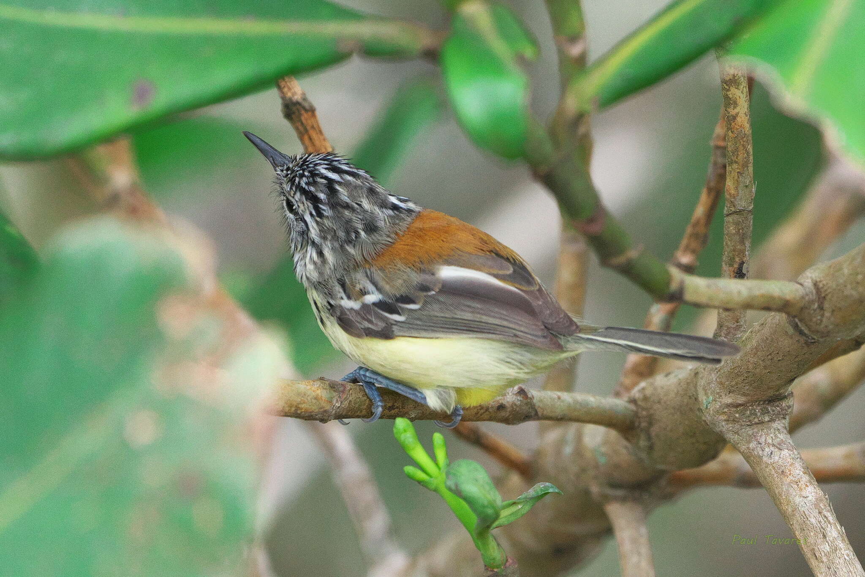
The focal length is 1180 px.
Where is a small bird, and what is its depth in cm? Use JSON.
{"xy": [431, 294], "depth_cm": 23.5}
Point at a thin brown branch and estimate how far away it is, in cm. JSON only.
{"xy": [399, 405], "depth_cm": 21.7}
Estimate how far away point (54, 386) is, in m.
0.14
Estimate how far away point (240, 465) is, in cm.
14.7
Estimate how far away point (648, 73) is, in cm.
19.7
